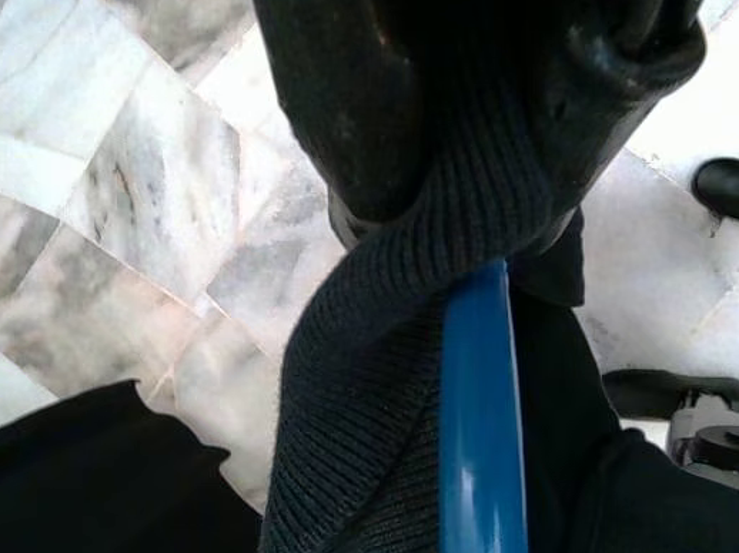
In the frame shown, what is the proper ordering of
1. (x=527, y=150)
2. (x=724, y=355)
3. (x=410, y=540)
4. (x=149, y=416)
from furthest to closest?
(x=149, y=416) → (x=724, y=355) → (x=410, y=540) → (x=527, y=150)

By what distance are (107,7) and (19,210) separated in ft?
1.263

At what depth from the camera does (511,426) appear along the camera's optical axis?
0.249ft

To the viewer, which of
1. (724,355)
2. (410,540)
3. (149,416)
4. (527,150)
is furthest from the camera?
(149,416)

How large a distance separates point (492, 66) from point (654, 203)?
723 millimetres

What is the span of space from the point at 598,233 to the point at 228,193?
55.7 centimetres

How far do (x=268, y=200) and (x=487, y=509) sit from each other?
0.853 metres

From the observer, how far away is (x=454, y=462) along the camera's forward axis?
0.248 ft

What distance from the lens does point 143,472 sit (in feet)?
2.638

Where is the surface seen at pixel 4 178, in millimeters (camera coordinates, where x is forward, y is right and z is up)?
(1058, -649, 173)

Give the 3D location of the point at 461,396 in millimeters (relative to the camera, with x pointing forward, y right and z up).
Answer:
(76, 13, -16)

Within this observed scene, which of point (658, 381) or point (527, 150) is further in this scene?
point (658, 381)

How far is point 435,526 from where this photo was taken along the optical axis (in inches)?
3.15

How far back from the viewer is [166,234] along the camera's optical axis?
3.145ft

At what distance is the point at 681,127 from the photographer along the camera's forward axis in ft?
2.236

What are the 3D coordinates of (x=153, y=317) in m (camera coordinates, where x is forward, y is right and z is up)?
(0.976, -0.362, -0.069)

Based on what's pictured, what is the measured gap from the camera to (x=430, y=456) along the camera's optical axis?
82mm

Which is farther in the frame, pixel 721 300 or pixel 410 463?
pixel 721 300

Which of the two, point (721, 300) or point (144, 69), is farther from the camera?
point (144, 69)

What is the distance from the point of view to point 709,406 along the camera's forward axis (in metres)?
0.571

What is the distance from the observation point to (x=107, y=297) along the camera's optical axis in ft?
3.291

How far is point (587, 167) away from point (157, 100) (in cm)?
99.6

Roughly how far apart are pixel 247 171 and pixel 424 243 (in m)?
0.874
